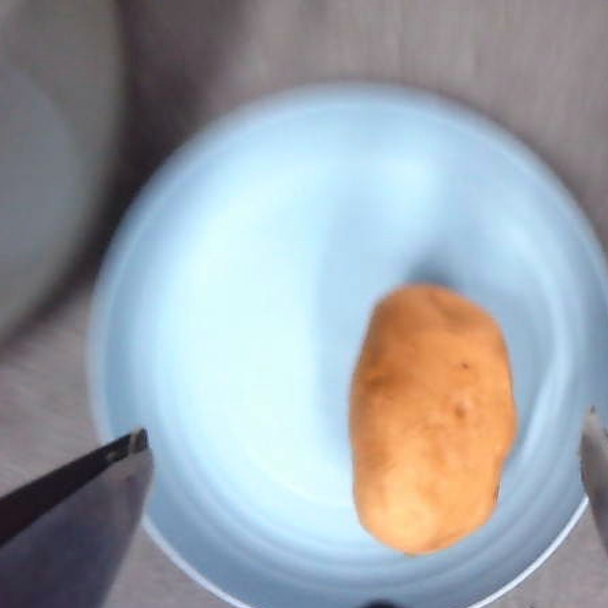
the potato located at [433, 416], width 5.7 cm
What is the longest dimension of the potato located at [433, 416]? 9.1 cm
